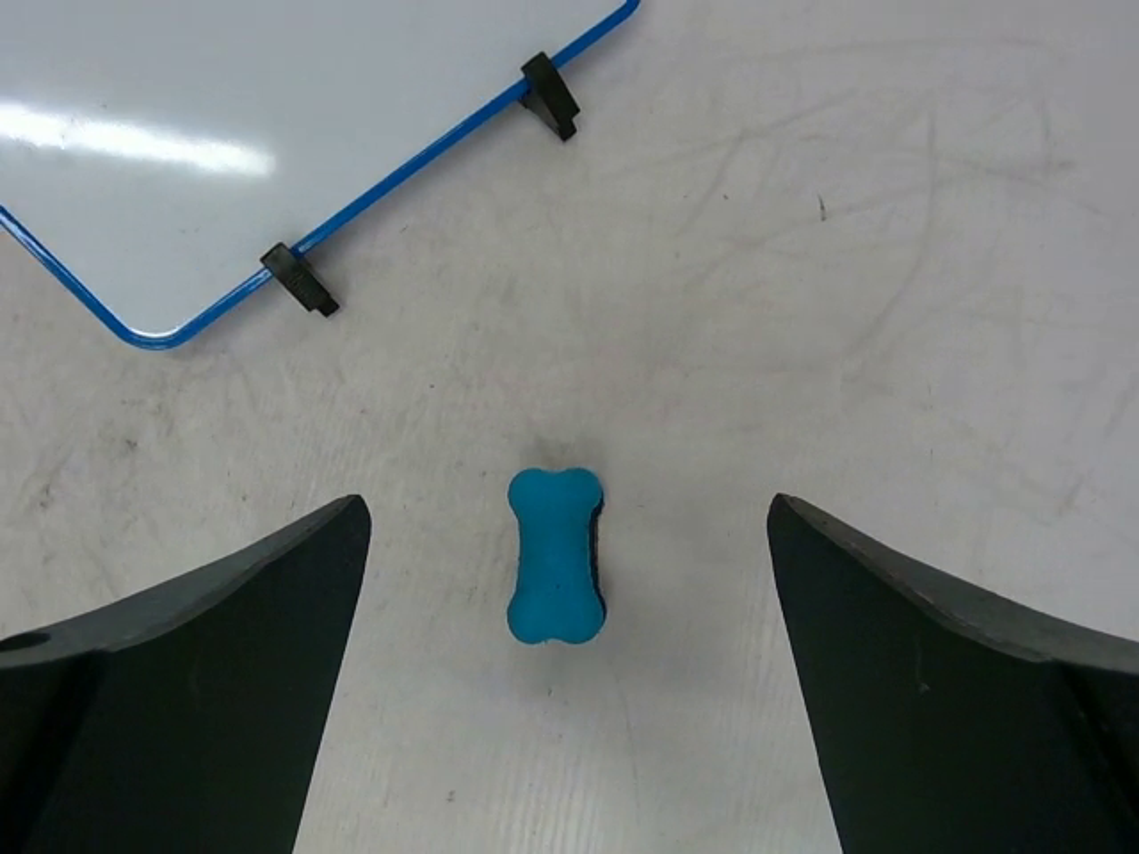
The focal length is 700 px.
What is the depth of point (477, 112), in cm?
32.8
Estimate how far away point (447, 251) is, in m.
0.344
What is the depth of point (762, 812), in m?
0.277
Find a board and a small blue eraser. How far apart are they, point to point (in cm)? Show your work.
Board: pixel (175, 143), depth ≈ 29.7 cm
Small blue eraser: pixel (556, 605), depth ≈ 28.2 cm
Gap across the image ≈ 25.6 cm
Depth gap = 29.7 − 28.2 = 1.5 cm
Total distance = √(gap across the image² + depth gap²) = √(25.6² + 1.5²) = 25.6 cm
